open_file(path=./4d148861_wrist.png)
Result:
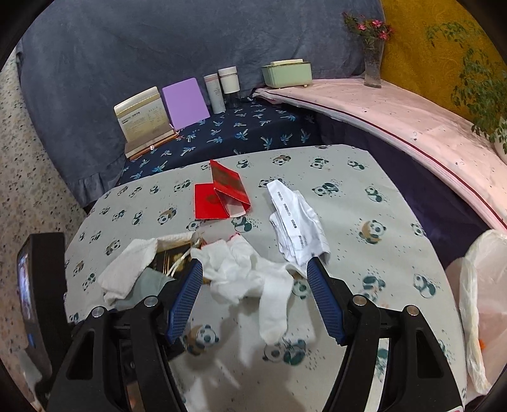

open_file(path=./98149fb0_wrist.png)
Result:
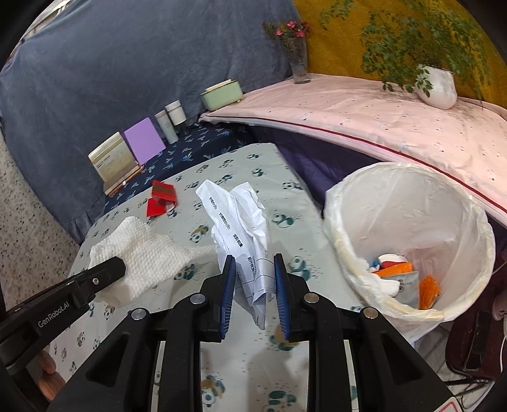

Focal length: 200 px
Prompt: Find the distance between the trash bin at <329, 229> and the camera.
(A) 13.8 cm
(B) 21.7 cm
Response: B

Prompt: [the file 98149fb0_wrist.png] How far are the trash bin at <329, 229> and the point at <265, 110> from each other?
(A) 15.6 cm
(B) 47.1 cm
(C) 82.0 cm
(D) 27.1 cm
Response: B

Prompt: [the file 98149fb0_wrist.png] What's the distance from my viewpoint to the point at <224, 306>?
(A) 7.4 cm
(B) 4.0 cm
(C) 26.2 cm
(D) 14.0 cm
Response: A

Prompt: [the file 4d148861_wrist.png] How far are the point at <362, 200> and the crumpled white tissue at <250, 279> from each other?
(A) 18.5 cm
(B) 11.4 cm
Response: A

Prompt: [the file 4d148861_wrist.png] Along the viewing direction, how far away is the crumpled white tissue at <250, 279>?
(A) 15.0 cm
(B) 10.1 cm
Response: A

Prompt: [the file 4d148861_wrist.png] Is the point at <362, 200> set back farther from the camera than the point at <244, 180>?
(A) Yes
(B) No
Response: B

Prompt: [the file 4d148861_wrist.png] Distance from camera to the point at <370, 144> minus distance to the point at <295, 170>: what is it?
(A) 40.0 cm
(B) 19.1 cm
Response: B

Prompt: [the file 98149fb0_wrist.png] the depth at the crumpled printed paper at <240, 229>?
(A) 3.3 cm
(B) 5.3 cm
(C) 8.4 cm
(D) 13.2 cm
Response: D

